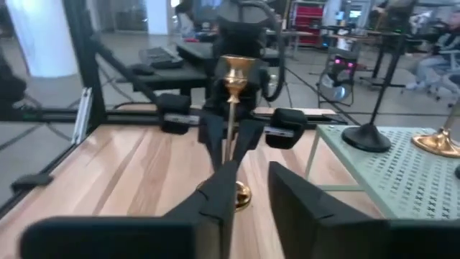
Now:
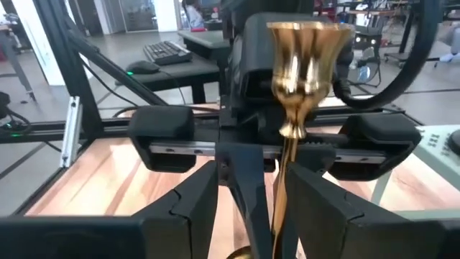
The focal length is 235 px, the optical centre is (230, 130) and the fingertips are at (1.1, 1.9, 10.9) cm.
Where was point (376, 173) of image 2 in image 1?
[291, 143]
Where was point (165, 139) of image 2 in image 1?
[174, 112]
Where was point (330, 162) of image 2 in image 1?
[261, 132]
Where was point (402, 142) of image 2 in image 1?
[296, 123]
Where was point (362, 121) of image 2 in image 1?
[278, 111]
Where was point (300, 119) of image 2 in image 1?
[236, 94]
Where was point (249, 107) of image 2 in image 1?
[220, 99]
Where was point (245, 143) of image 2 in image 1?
[216, 115]
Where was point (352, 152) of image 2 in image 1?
[275, 129]
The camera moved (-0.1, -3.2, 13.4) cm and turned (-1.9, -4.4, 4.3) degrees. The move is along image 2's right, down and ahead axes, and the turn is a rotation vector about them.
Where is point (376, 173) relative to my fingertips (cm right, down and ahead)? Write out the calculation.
Same point in image 1: (291, 143)
Lens distortion: small
Corrected for the turn = (291, 143) rotated by (1.9, 4.4, -4.3) degrees = (311, 130)
Shift in x = 311 - 376 = -65 px
Pixels from centre = 311 - 230 = 81 px
Depth = (focal length × move right - pixels from centre × move ahead) / shift = (235 × (-0.1) - 81 × 13.4) / (-65) = (-23.5 - 1085.4) / (-65) = -1108.9 / (-65) = 17.1 cm
Right of the camera ≈ 10.8 cm
Down from the camera ≈ 3.1 cm
From the fingertips = (right, down, depth) - fingertips = (10.8, 3.1, 17.1) - (1.1, 1.9, 10.9) = (9.7, 1.2, 6.2) cm
If I closed now, would that point be between the fingertips? no
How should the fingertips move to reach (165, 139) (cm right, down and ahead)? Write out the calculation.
Same point in image 1: (174, 112)
Lens distortion: small
Corrected for the turn = (174, 112) rotated by (1.9, 4.4, -4.3) degrees = (191, 108)
Shift in y = 108 - 139 = -31 px
Pixels from centre = 108 - 130 = -22 px
Depth = (focal length × move down - pixels from centre × move ahead) / shift = (235 × (-3.2) - (-22) × 13.4) / (-31) = (-752 - (-294.8)) / (-31) = -457.2 / (-31) = 14.7 cm
Right of the camera = (x - centre x) × depth / focal length = (165 - 230) × 14.7 / 235 = -4.1 cm
Down from the camera = (y - centre y) × depth / focal length = (139 - 130) × 14.7 / 235 = 0.6 cm
From the fingertips = (right, down, depth) - fingertips = (-4.1, 0.6, 14.7) - (1.1, 1.9, 10.9) = (-5.2, -1.3, 3.8) cm
If I closed now, would that point be between the fingertips? no
